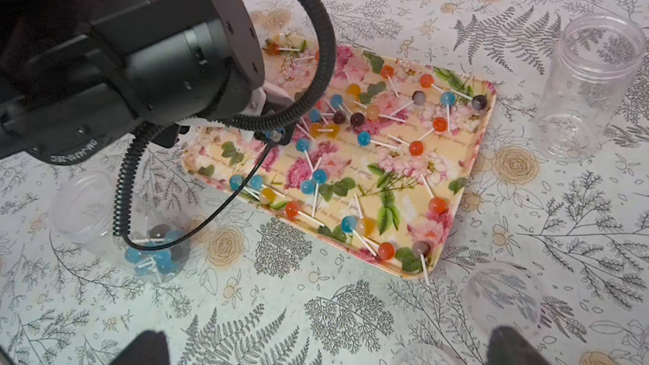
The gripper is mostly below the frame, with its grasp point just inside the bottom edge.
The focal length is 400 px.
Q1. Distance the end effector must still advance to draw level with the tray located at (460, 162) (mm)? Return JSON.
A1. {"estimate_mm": 268}

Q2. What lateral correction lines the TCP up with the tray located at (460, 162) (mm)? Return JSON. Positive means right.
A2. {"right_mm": 129}

